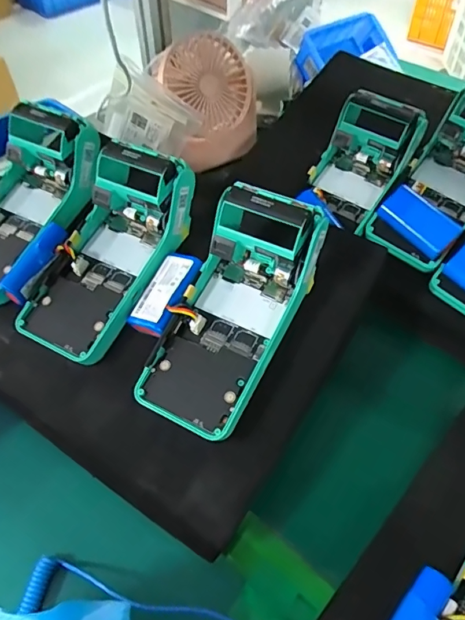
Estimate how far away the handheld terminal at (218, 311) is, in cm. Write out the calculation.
Endpoints: (290, 197), (177, 425)
Physical size ≈ 18.2 cm
Size in the image = √((290 - 177)² + (425 - 197)²) = 254 px
Focal length ≈ 460 px
Distance = focal length · physical size / size in the image = 460 · 18.2 / 254 = 33.0 cm
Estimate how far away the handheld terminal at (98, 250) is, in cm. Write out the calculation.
Endpoints: (165, 155), (62, 356)
Physical size ≈ 17.7 cm
Size in the image = √((165 - 62)² + (356 - 155)²) = 226 px
Distance = focal length · physical size / size in the image = 460 · 17.7 / 226 = 36.0 cm
